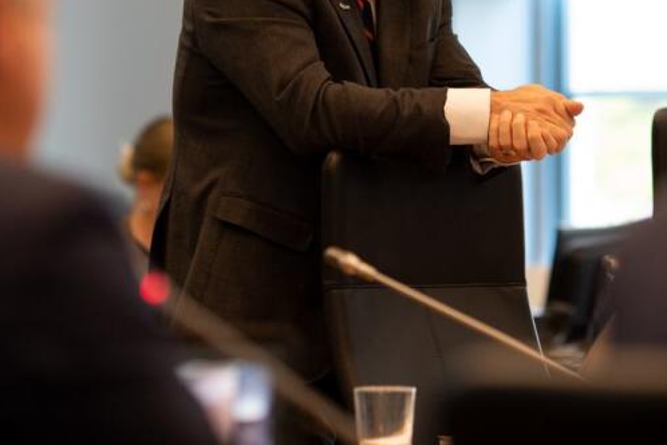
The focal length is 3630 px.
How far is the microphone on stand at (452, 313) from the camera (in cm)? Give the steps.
Edges: (323, 251), (578, 377)
Actual size ≈ 34.3 cm
Size in pixels = √((578 - 323)² + (377 - 251)²) = 284 px
Distance from the camera = focal length × actual size / size in pixels = 3630 × 34.3 / 284 = 438.4 cm
